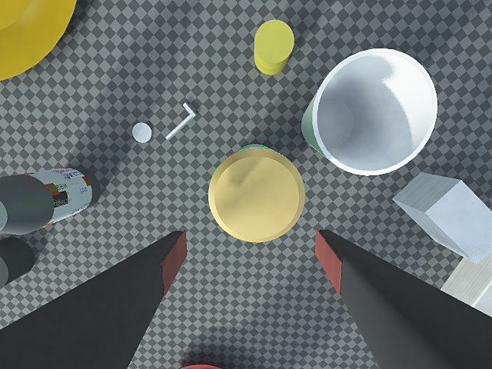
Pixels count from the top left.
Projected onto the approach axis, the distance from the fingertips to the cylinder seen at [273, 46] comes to 11 centimeters.
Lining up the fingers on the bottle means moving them 17 centimeters left and 0 centimeters up.
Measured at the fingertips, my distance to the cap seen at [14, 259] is 30 centimeters.
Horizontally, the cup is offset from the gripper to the right.
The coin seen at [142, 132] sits 20 centimeters from the gripper's fingertips.
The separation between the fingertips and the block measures 20 centimeters.
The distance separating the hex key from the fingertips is 17 centimeters.
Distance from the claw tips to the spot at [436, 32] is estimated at 27 centimeters.
